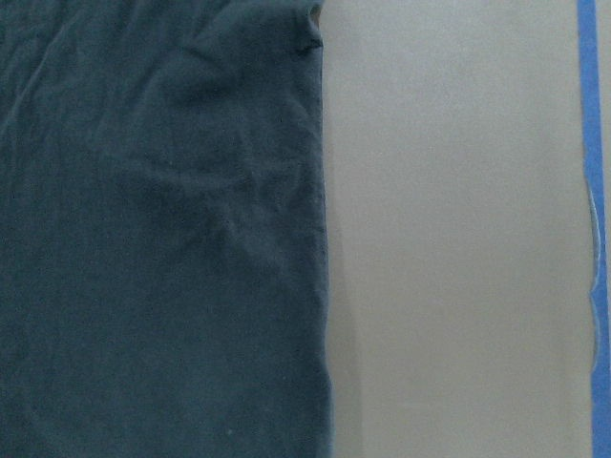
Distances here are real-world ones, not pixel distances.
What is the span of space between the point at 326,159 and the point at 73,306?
0.174 metres

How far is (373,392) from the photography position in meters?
0.239

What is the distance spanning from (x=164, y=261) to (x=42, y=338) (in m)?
0.088

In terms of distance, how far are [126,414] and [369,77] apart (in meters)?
0.240

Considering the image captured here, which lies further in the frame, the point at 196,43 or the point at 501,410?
the point at 196,43

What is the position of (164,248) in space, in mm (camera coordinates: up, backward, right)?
(-12, -260, -84)

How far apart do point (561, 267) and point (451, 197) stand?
68mm

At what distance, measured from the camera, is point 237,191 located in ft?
0.843

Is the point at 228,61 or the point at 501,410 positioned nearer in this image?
the point at 501,410

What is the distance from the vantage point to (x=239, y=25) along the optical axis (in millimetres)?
267

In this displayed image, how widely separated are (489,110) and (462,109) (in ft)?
0.047

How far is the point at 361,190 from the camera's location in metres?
0.251

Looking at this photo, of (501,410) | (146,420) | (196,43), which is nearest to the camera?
(501,410)

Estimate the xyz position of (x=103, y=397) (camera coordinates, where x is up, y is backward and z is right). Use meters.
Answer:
(-0.098, -0.255, -0.118)

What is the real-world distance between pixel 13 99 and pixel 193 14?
0.129 metres

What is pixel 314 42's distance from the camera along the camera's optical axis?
10.25 inches

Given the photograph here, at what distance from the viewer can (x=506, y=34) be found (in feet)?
0.820

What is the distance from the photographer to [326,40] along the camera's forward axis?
0.863ft

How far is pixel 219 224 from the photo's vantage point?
0.256 metres

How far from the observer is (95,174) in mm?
270

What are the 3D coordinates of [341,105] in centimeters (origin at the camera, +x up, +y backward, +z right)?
(7.1, -25.8, 2.0)

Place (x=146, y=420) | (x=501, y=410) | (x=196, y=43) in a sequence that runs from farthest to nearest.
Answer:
(x=196, y=43)
(x=146, y=420)
(x=501, y=410)

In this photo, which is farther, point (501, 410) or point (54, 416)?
point (54, 416)
